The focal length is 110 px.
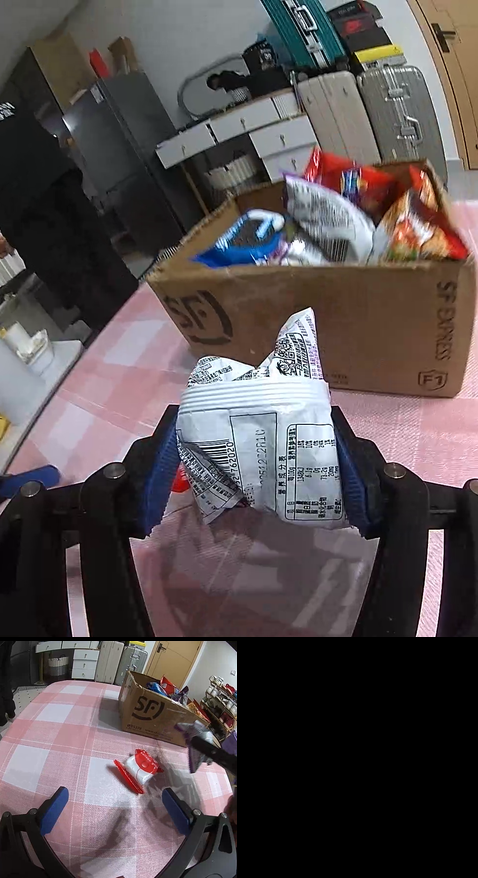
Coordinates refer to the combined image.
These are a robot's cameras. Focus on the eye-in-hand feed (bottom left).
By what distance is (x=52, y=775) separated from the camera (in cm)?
16.1

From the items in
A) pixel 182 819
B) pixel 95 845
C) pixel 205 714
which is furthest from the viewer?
pixel 205 714

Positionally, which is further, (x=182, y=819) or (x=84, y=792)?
(x=84, y=792)

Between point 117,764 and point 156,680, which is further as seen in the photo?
point 156,680

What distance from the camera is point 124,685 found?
271 millimetres

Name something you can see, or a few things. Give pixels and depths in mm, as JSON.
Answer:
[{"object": "red-and-white packet", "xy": [140, 772], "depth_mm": 182}]

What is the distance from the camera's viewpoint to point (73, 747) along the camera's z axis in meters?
0.206

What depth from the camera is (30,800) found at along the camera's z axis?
0.401ft

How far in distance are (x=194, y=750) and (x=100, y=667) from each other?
209.4 centimetres

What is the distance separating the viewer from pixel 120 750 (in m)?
0.232

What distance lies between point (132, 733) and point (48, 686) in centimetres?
42.6

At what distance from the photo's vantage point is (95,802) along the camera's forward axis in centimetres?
16.0

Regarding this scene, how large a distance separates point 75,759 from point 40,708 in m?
0.209

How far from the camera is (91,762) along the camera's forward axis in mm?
198

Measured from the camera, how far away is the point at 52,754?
0.596ft

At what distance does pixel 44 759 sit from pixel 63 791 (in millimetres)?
111

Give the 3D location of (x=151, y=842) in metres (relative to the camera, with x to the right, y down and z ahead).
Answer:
(0.053, 0.133, 0.137)

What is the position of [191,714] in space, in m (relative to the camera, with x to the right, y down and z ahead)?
(0.170, -0.102, 0.207)
